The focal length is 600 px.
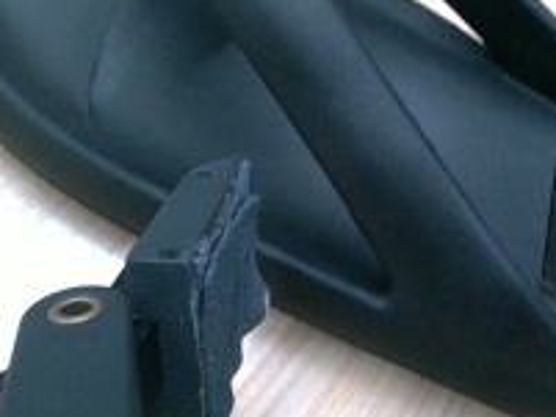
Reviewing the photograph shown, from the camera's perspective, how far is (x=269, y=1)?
13.4 cm

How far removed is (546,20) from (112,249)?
13.9 cm

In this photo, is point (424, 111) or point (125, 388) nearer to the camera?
point (125, 388)

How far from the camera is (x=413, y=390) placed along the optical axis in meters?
0.163

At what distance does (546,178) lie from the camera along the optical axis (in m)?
0.176

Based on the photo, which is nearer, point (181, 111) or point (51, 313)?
point (51, 313)

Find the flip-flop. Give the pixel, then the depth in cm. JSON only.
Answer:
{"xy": [338, 122], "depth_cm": 13.3}

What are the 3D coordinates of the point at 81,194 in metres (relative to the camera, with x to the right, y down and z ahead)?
(-0.050, -0.004, 0.161)

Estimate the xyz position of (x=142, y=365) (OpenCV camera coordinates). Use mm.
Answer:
(-16, 18, 73)

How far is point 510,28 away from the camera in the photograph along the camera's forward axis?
17.4 cm

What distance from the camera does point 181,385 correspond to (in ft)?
0.253

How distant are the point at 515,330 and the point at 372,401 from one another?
46mm

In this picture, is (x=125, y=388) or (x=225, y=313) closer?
(x=125, y=388)

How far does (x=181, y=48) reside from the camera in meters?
0.177

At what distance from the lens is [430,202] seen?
131mm

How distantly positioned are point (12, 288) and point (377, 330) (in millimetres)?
92

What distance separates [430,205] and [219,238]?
0.064 m

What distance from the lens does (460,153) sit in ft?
0.572
